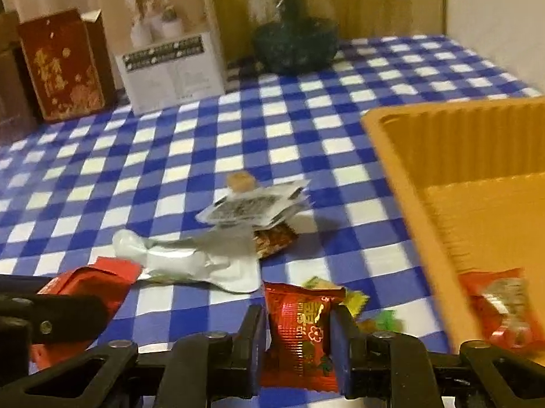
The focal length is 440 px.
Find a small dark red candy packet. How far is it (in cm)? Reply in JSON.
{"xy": [296, 358], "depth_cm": 13.6}
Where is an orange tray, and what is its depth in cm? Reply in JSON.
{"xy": [531, 183], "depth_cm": 34.7}
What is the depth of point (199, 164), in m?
0.441
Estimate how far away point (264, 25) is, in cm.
56.4
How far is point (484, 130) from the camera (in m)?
0.342
